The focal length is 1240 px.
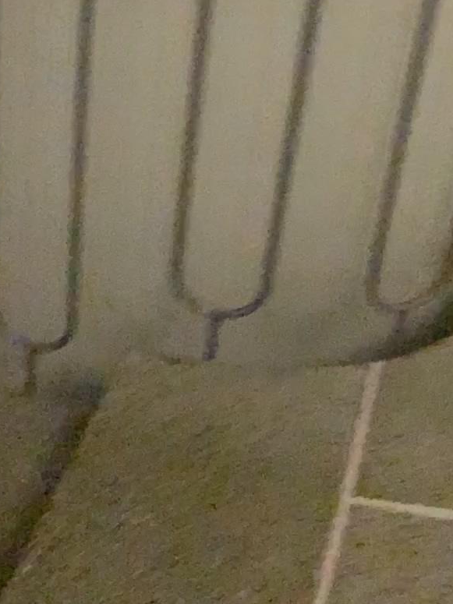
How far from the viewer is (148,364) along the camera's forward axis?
6.19ft

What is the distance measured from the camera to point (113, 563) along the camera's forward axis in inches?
64.9

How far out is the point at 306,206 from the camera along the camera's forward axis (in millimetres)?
2266

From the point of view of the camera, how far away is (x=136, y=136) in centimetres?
224

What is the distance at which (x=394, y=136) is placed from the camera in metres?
2.11

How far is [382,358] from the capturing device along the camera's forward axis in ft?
6.58

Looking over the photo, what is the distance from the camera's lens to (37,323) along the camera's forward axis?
2.53 m
